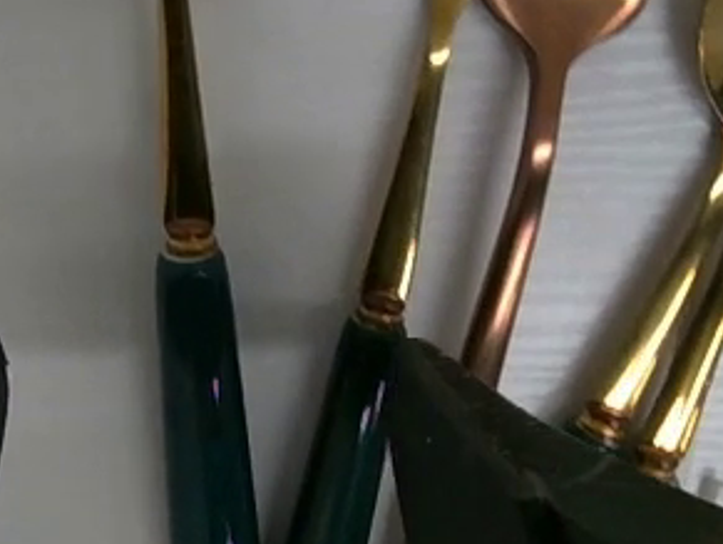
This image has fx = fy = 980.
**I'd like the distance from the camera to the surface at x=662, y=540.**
7.5 cm

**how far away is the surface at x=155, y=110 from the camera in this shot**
14.6 cm

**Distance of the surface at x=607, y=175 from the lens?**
15.6 cm

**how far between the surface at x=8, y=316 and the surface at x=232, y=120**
5.0 cm

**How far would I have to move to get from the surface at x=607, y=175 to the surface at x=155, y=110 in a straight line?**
7.0 cm

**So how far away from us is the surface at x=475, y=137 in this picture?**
15.2 cm

